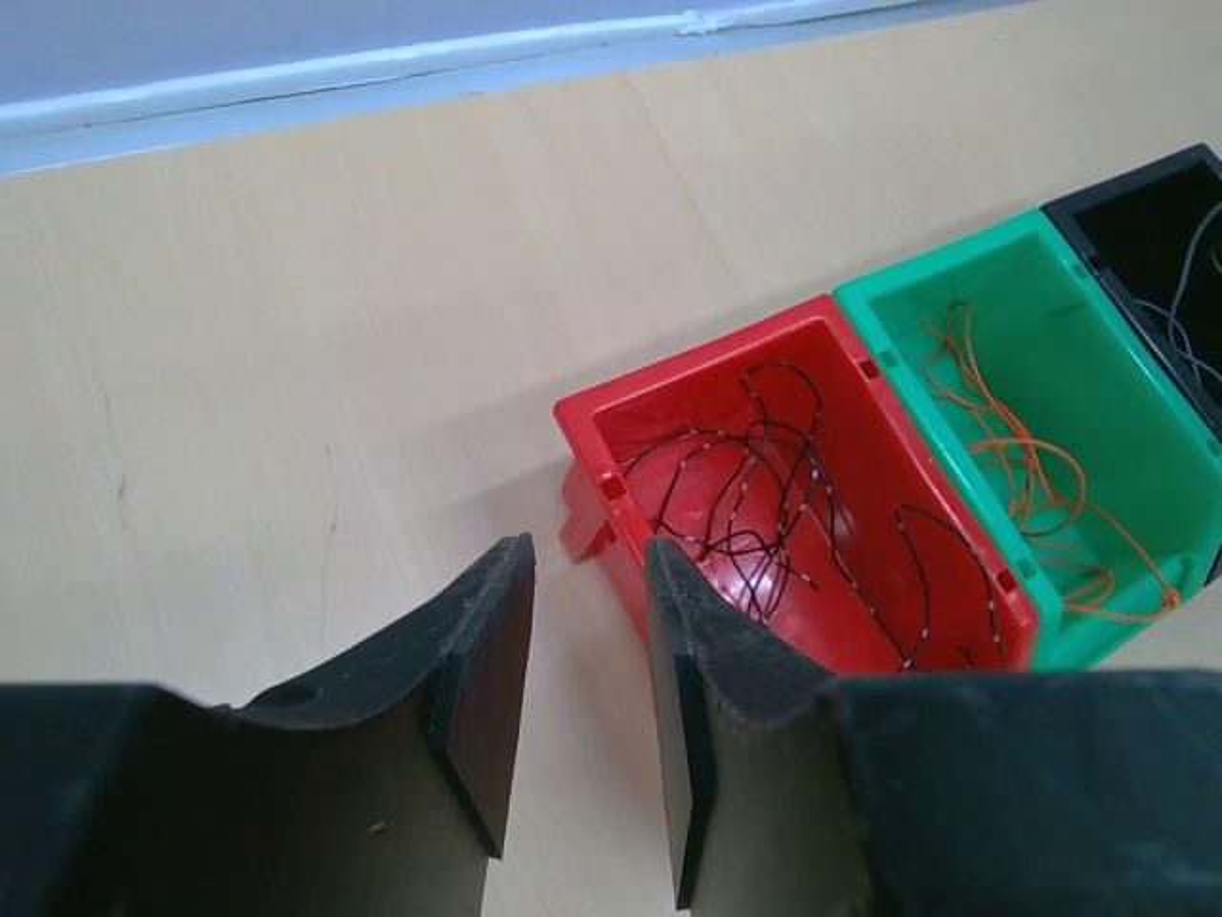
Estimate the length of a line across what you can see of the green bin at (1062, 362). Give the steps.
Actual span: about 17.0 cm
Edges: (959, 243), (1155, 608)
Span in the image = sqrt((1155 - 959)^2 + (608 - 243)^2) = 414 px
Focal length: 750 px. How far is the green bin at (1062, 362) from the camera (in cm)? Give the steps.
Depth = focal length * actual span / span in the image = 750 * 17.0 / 414 = 30.8 cm
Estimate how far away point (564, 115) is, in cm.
38.7
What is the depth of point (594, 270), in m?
0.358
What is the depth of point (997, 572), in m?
0.257
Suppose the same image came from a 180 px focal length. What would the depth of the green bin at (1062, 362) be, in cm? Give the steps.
Depth = focal length * actual span / span in the image = 180 * 17.0 / 414 = 7.4 cm
